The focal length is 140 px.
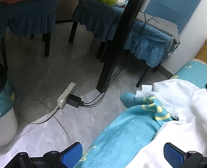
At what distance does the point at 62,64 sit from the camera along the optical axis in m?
0.943

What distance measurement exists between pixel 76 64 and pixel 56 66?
14.2 cm

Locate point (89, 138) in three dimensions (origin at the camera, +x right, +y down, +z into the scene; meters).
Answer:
(-0.067, 0.239, 0.600)

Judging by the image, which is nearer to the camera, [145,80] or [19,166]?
[19,166]

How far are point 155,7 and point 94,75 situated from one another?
0.748 m

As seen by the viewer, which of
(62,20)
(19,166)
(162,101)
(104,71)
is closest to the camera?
(19,166)

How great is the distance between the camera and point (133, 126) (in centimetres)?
25.9

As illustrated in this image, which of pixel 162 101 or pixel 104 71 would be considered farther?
pixel 104 71

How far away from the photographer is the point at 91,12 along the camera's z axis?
0.937 meters

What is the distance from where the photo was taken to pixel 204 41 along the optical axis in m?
0.883

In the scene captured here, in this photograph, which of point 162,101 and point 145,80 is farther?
point 145,80

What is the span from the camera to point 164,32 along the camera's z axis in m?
0.768

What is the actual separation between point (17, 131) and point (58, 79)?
0.396 metres

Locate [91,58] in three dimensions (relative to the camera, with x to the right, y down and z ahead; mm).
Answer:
(-89, -190, 1074)

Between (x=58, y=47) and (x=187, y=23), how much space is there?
1.037 m

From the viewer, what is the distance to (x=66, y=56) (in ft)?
3.346

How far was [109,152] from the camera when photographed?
209mm

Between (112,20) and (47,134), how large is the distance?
0.756m

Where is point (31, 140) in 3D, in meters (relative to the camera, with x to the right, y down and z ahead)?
(-0.318, 0.220, 0.525)

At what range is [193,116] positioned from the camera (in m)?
0.277

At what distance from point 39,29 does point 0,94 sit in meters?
0.558

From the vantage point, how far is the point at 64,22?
1533 millimetres

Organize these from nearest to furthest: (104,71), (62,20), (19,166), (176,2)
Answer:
1. (19,166)
2. (104,71)
3. (176,2)
4. (62,20)
